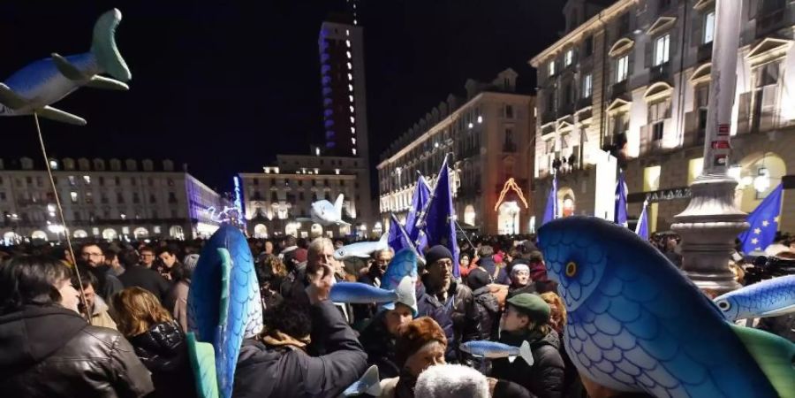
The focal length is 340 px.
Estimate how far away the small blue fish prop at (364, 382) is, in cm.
185.7
